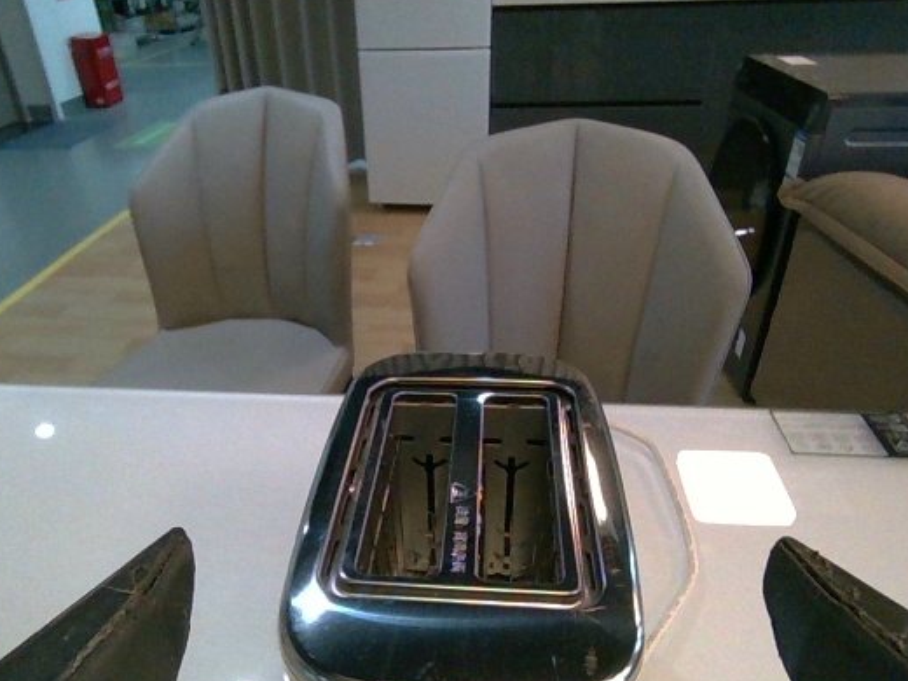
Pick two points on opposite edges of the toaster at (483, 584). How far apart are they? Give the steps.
Physical size ≈ 15.0 cm
Endpoints: (285, 584), (638, 584)
Size in the image = 638 − 285 = 353 px
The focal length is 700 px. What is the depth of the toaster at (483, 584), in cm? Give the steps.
Depth = focal length × physical size / size in the image = 700 × 15.0 / 353 = 29.7 cm
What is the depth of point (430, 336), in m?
1.053
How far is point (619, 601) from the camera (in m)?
0.284
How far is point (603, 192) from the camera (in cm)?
103.3
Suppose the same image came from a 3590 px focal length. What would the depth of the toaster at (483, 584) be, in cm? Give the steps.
Depth = focal length × physical size / size in the image = 3590 × 15.0 / 353 = 152.5 cm
